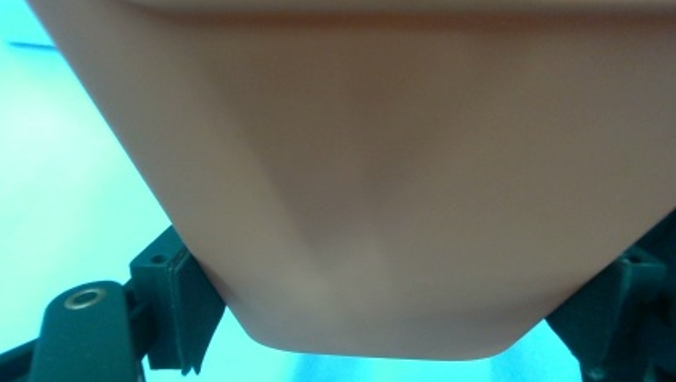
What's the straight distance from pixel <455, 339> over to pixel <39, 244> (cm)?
About 21 centimetres.
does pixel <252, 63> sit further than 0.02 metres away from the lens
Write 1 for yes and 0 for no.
1
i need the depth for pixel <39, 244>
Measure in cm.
Estimated at 18 centimetres.
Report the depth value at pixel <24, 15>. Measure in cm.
That's 24 centimetres.
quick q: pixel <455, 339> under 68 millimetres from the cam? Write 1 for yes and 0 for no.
0
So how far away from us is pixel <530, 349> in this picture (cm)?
15 centimetres, roughly.
